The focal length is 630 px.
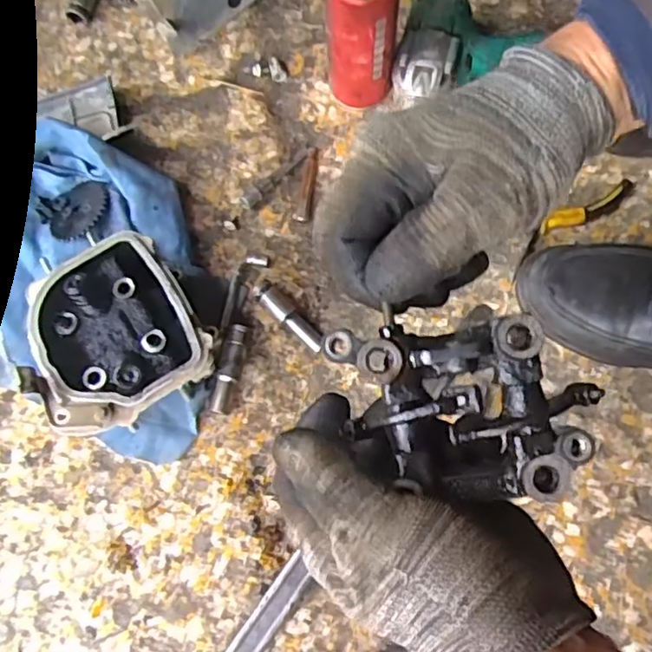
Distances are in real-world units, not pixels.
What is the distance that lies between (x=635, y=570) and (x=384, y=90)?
1.527 ft

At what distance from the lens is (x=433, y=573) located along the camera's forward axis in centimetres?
20.8

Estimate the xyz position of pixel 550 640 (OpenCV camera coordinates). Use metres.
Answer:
(0.074, 0.103, 0.208)

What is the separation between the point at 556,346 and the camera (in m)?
0.549

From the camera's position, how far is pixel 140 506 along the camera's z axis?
0.522 m

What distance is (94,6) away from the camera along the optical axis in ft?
2.114

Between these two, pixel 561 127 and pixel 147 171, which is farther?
pixel 147 171

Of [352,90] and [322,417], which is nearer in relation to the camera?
[322,417]

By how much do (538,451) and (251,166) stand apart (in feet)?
1.438

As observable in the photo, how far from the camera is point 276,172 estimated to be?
1.940 feet

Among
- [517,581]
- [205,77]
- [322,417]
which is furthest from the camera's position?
[205,77]

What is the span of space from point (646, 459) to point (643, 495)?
30 mm

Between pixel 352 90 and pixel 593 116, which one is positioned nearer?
pixel 593 116

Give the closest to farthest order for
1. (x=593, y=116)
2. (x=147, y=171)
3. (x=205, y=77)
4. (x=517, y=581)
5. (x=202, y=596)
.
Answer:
(x=517, y=581) < (x=593, y=116) < (x=202, y=596) < (x=147, y=171) < (x=205, y=77)

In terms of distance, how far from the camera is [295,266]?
57.2 cm

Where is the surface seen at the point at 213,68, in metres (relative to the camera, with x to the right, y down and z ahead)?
(-0.111, -0.256, 0.628)

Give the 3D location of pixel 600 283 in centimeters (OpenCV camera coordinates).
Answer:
(22.1, -3.4, 51.0)

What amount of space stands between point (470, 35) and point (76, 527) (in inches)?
21.46

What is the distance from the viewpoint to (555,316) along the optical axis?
52.3 cm

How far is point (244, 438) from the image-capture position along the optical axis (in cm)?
53.6

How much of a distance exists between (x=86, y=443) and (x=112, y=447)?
2.3 cm

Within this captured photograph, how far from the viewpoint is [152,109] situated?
2.027 ft

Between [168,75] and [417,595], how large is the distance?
56.8cm
